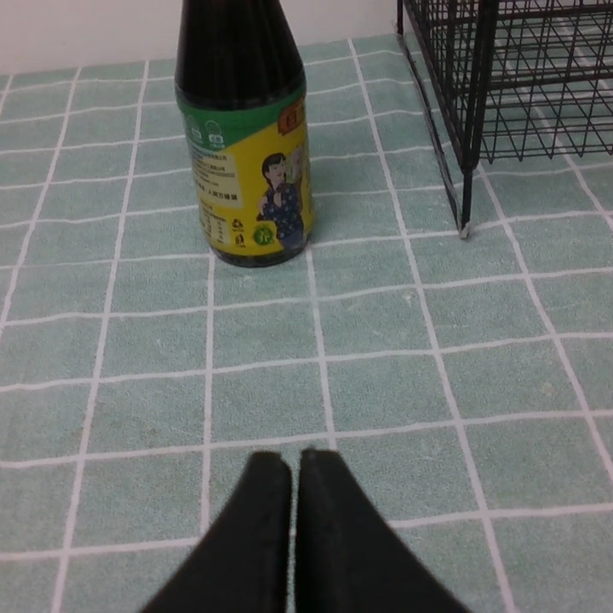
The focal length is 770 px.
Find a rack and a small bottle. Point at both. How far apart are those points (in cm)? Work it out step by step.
Rack: at (608, 103), depth ≈ 45.9 cm
Small bottle: at (241, 83), depth ≈ 31.2 cm
Offset in the image plane ≈ 21.4 cm
Depth offset = 45.9 − 31.2 = 14.7 cm
Total distance = √(offset in the image plane² + depth offset²) = √(21.4² + 14.7²) = 26.0 cm
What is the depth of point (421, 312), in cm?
34.2
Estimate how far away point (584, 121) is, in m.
0.447
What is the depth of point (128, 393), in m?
0.319
